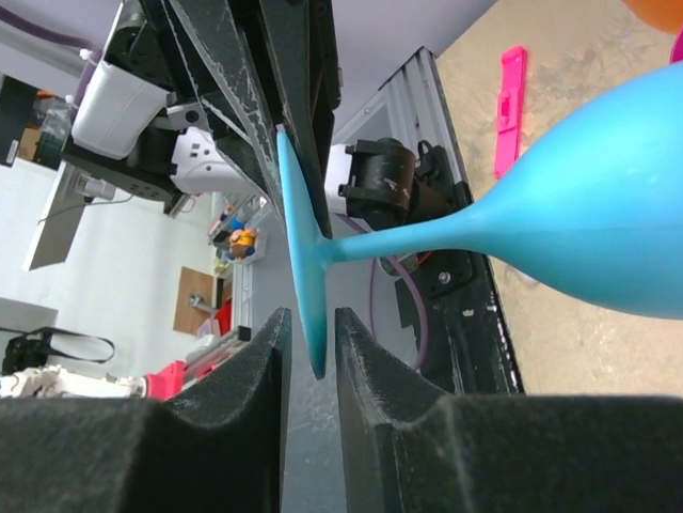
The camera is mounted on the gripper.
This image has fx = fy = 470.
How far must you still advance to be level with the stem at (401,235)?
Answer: 0.9 cm
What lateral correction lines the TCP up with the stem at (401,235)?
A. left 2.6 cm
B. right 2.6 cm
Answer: B
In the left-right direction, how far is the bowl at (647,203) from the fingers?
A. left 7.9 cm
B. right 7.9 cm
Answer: B
